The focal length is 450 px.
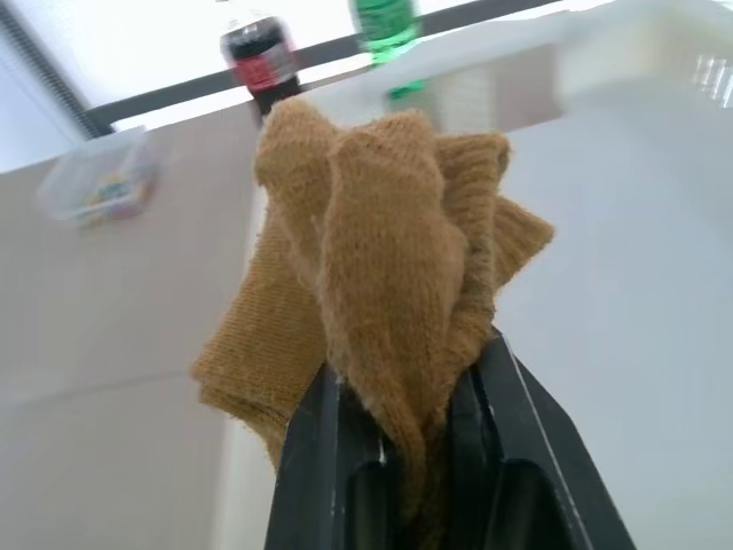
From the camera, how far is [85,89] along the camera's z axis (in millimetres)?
728

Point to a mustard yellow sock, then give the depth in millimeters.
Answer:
(378,288), 61 millimeters

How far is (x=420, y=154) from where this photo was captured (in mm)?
73

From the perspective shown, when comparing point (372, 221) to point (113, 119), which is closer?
point (372, 221)

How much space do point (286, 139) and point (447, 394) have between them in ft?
0.165

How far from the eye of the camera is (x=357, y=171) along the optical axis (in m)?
0.067

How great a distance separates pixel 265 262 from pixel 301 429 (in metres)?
0.046

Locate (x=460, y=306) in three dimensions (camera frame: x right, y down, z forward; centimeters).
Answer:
(1.5, 0.5, 6.8)

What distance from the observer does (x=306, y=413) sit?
2.48 inches

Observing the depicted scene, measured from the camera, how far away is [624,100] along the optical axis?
317mm

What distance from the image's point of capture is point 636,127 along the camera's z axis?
11.79 inches

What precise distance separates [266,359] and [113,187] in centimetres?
49.2

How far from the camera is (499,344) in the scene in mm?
70

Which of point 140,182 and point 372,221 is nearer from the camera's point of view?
point 372,221

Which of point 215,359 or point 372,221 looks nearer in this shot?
point 372,221

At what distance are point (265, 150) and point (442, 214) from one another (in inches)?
1.31

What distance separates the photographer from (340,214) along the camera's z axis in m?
0.065

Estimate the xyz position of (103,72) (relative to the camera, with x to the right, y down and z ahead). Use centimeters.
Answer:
(-41.2, -32.6, 71.2)
